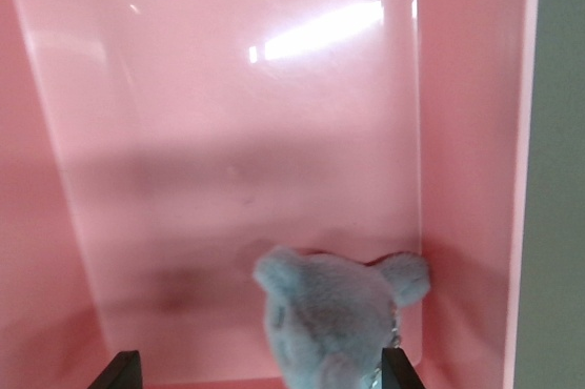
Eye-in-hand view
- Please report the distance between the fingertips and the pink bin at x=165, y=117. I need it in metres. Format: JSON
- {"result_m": 0.147}
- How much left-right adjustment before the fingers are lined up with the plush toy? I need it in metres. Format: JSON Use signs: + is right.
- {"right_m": 0.032}
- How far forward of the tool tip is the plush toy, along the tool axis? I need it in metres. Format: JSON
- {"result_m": 0.033}
